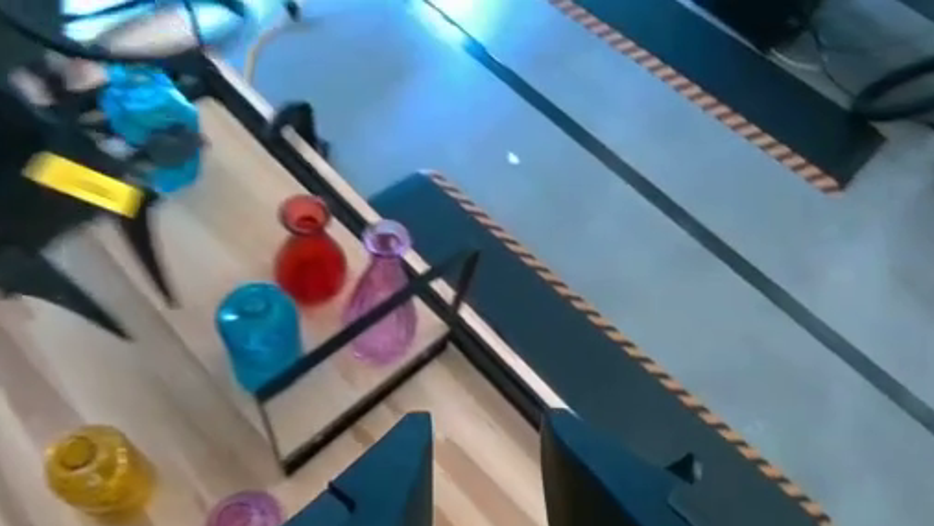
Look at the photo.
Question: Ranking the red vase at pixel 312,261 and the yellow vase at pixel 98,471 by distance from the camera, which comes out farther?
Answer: Looks like the red vase.

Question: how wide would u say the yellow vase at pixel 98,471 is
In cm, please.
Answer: About 7.8 centimeters across.

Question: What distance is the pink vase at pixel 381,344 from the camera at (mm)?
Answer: 526 millimeters.

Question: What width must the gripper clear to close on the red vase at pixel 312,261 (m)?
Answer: Approximately 0.053 meters.

